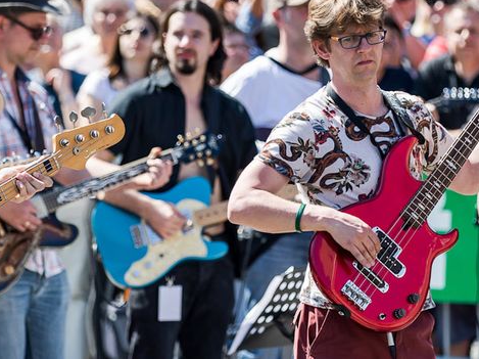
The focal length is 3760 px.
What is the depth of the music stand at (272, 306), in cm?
1294.5
